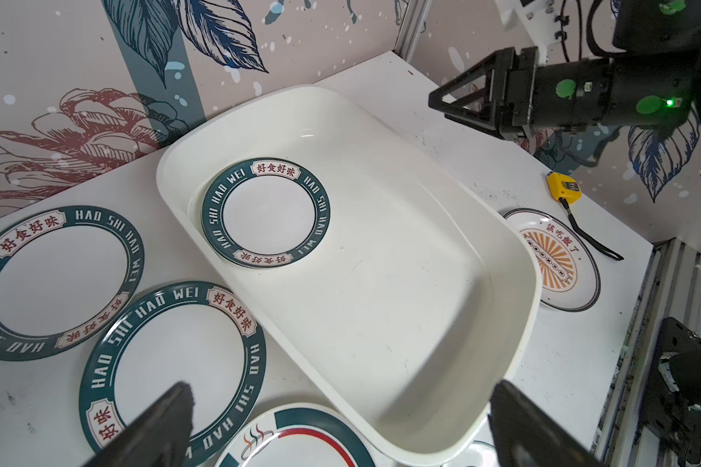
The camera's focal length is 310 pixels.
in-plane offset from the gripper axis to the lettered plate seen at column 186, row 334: 7.0in to the left / 7.3in down
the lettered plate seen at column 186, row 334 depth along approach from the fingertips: 7.9in
